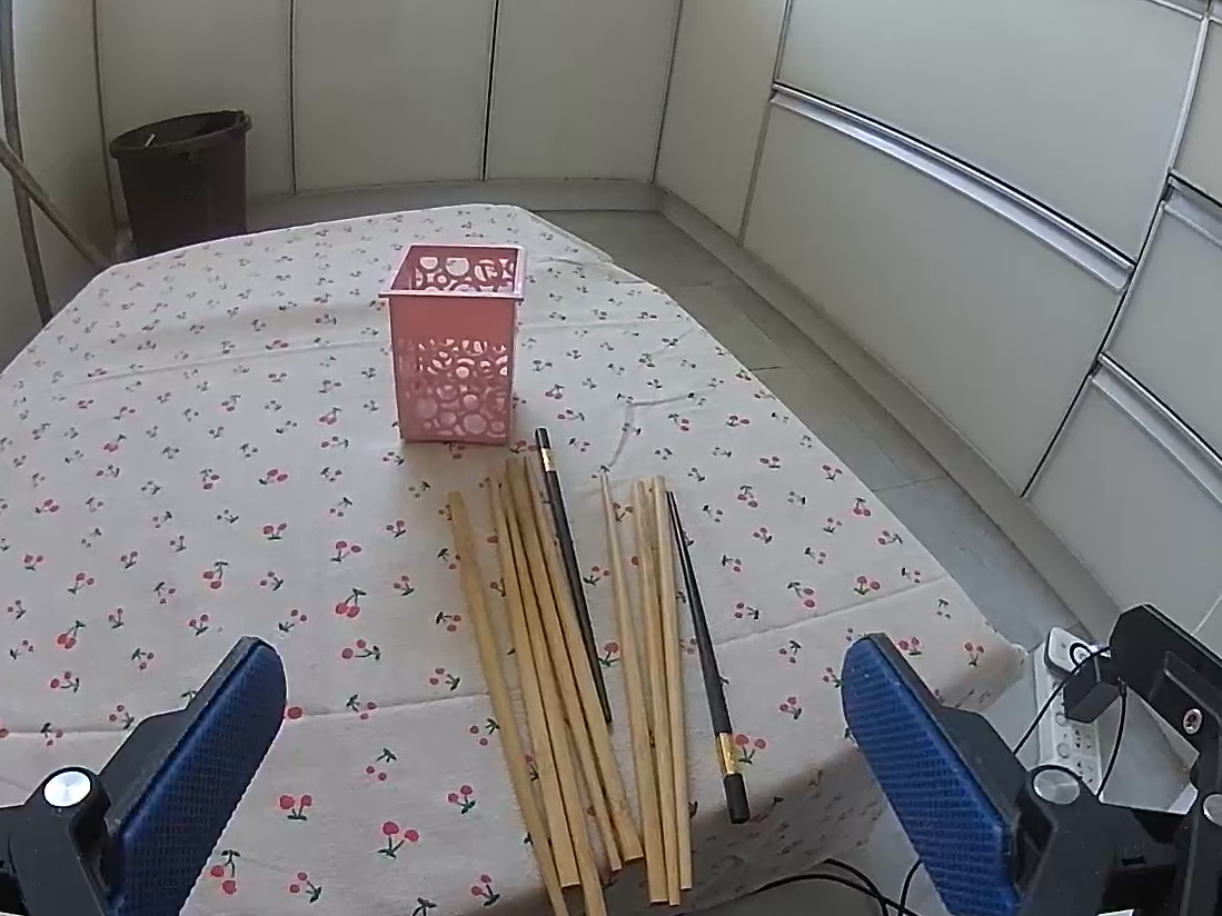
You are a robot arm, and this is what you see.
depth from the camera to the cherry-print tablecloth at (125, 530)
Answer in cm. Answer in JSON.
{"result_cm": 32.7}

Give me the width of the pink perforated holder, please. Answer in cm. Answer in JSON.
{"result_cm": 7.0}

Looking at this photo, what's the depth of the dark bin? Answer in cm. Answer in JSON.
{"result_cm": 91.7}

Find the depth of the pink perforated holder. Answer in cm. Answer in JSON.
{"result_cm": 37.7}

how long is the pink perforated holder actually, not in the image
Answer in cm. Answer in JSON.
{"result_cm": 12.4}

